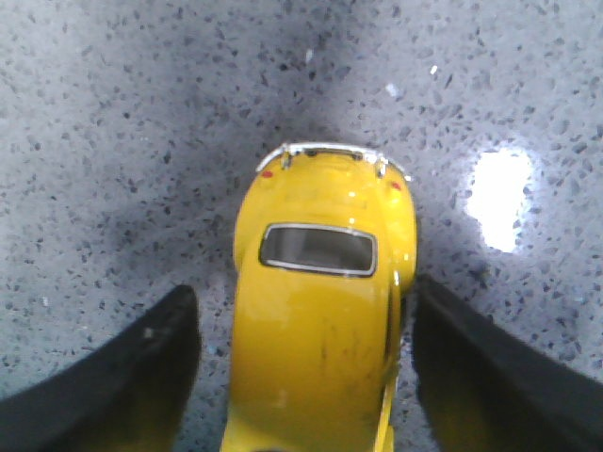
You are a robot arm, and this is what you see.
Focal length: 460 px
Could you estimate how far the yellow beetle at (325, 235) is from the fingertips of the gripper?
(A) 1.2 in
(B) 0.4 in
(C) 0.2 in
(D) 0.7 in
A

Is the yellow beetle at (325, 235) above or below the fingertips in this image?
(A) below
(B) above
B

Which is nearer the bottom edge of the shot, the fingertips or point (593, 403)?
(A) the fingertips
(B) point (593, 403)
B

